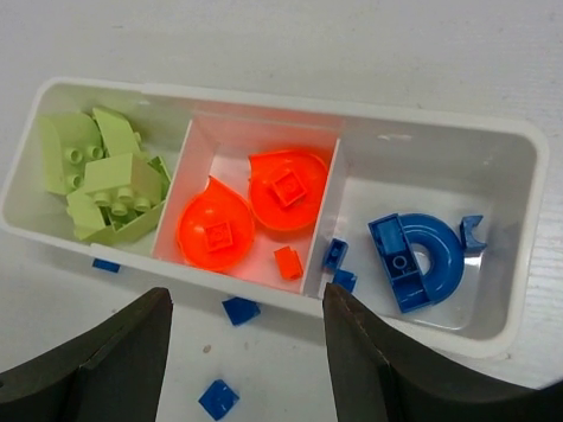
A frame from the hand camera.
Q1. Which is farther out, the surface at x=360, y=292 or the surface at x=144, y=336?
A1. The surface at x=360, y=292 is the farther one.

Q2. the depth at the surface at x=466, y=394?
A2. The camera is 64 millimetres from the surface at x=466, y=394.

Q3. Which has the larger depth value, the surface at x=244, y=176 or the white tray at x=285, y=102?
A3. It's the surface at x=244, y=176.

